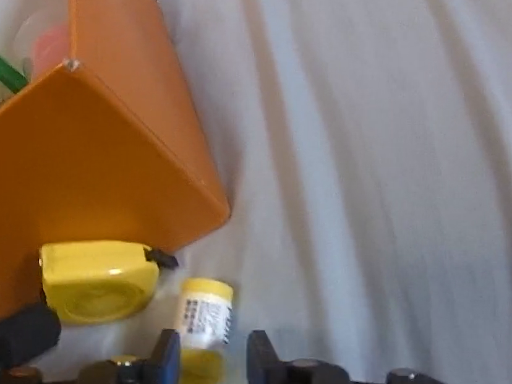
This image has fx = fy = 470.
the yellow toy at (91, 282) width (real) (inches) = 2
